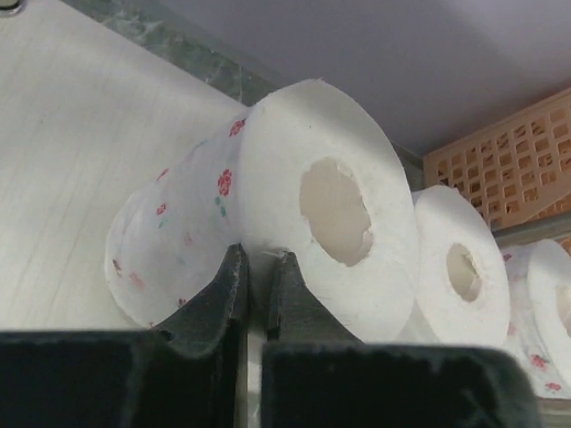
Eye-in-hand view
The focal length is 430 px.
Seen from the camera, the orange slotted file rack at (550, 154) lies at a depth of 45.6 centimetres.
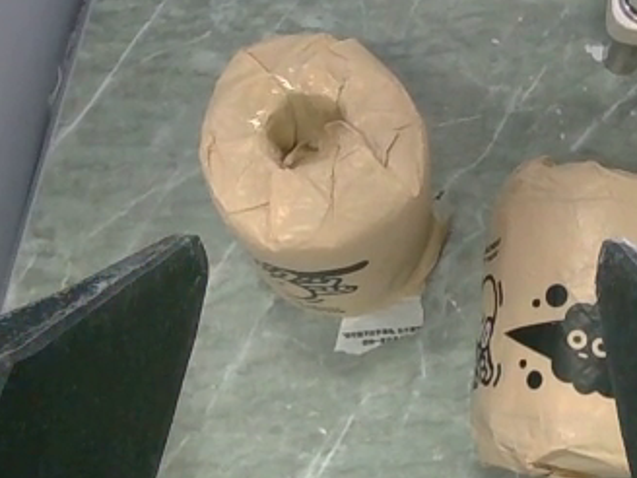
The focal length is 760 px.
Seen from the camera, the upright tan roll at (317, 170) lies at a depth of 32.7 centimetres.
